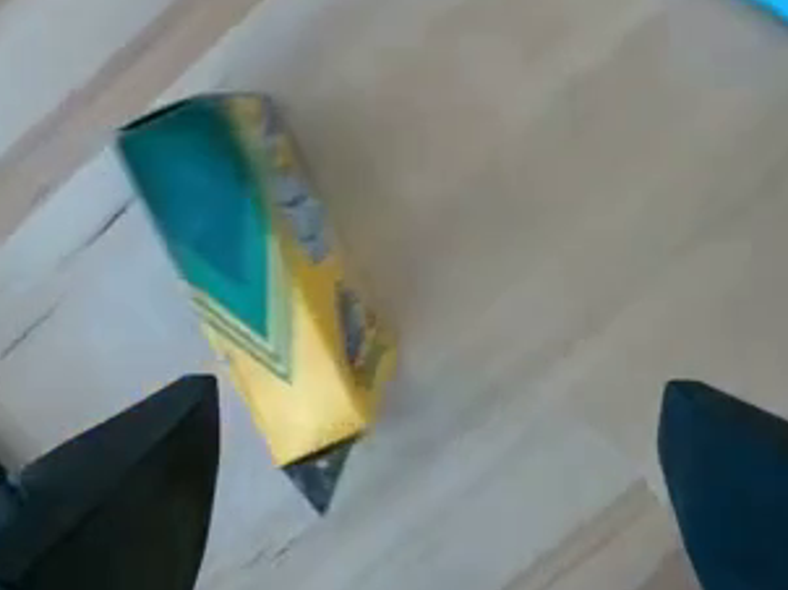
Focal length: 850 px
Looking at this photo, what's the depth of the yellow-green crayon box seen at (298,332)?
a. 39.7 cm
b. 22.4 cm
b. 22.4 cm
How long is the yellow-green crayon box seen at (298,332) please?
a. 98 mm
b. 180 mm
a. 98 mm
